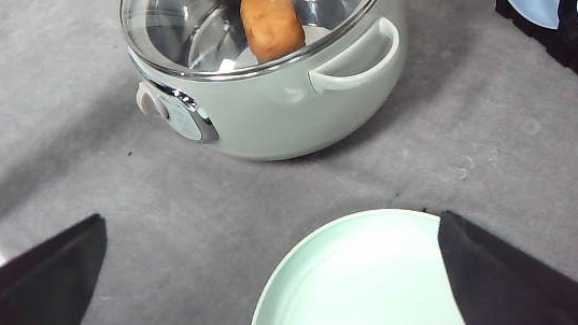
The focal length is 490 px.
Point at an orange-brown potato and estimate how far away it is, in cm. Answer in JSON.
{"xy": [275, 29], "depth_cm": 42.5}
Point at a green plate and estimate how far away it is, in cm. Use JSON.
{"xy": [357, 300], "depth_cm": 35.8}
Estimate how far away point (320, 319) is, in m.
0.358
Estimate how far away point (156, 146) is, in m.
0.507
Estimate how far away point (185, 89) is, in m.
0.375
